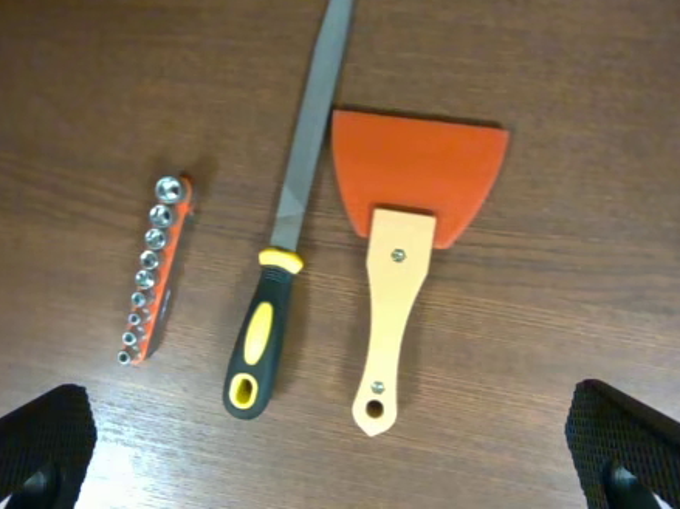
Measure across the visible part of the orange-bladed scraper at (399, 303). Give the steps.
Actual span ≈ 17.7 cm
Edge pixels: (385, 431), (421, 120)
Apparent span = √((421 - 385)² + (431 - 120)²) = 313 px
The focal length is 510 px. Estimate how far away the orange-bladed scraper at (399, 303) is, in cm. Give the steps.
Distance from the camera = focal length × actual span / apparent span = 510 × 17.7 / 313 = 28.8 cm
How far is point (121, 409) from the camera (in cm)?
32.9
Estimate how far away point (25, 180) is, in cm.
33.4
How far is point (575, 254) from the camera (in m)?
0.277
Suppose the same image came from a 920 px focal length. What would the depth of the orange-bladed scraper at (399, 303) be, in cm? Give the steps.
Distance from the camera = focal length × actual span / apparent span = 920 × 17.7 / 313 = 52.0 cm
